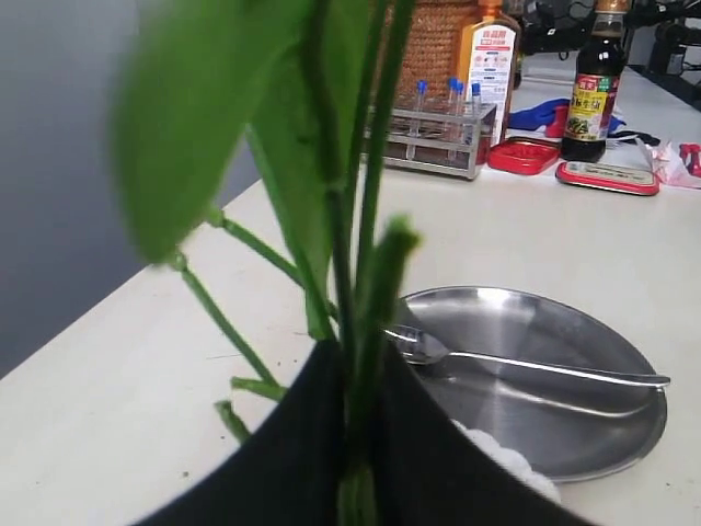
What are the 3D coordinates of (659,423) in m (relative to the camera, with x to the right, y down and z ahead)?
(0.182, 0.108, 0.319)

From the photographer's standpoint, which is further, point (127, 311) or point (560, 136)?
point (560, 136)

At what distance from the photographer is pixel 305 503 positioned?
62 millimetres

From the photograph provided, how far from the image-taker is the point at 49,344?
408 mm

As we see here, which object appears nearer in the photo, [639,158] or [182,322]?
[182,322]

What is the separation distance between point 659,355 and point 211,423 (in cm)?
32.2

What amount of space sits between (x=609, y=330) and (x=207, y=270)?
0.349 meters

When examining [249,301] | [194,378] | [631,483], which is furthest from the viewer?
[249,301]

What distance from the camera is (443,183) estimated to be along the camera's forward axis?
75.8 cm

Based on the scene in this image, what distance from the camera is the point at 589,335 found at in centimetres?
39.8

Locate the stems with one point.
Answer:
[381,279]

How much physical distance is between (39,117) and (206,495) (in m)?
0.833

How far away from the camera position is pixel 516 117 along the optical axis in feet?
3.304

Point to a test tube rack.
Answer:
(434, 126)

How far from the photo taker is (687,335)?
0.426 m

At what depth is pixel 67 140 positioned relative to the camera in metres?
0.809

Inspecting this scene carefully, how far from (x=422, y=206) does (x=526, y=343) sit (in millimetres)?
302

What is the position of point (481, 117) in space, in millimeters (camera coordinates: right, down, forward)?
(184, -167, 748)

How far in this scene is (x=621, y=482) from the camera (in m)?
0.295
